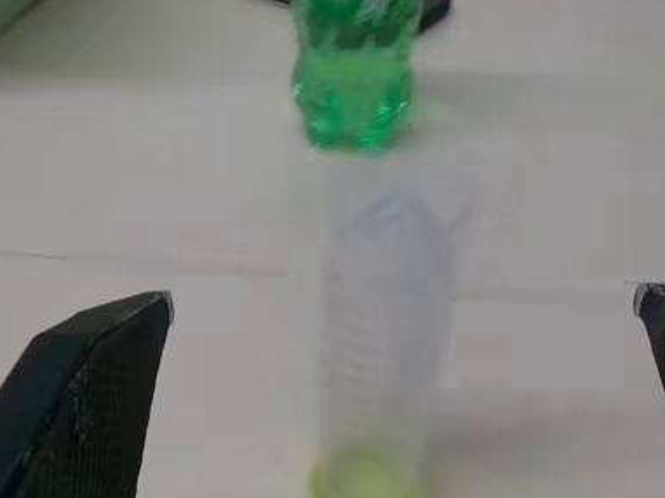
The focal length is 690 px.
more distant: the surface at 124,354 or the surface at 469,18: surface at 469,18
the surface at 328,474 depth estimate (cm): 18
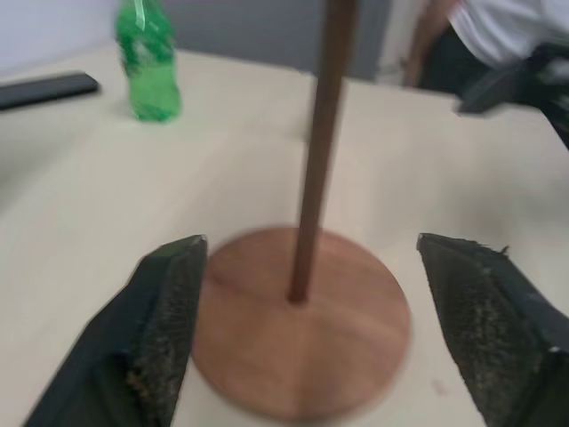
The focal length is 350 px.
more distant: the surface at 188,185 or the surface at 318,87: surface at 188,185
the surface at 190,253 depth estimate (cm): 9
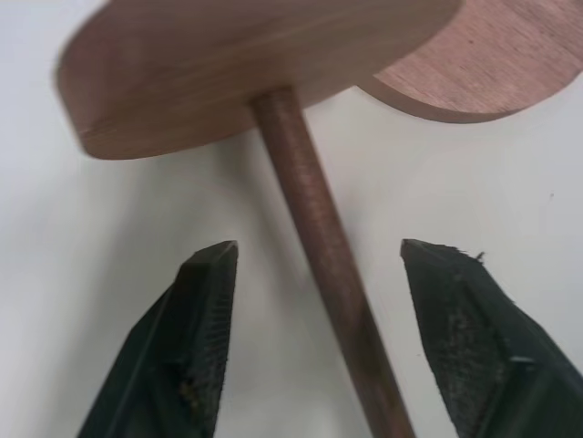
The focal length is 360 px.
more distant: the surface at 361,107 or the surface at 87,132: surface at 361,107
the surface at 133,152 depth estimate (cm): 11
